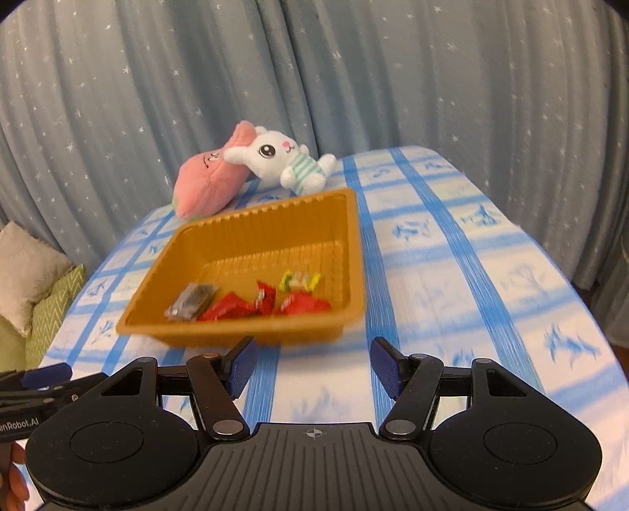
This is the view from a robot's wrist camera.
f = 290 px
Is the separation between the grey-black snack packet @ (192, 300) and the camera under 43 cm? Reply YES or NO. YES.
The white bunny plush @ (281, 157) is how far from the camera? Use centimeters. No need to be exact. It's roughly 48 cm from the lens.
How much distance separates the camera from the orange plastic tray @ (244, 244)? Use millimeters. Its depth is about 411 mm.
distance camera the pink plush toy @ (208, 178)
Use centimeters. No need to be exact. 52 cm or so.
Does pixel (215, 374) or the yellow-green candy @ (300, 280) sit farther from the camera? Looks like the yellow-green candy @ (300, 280).
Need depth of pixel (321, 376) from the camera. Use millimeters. Depth: 249 mm.
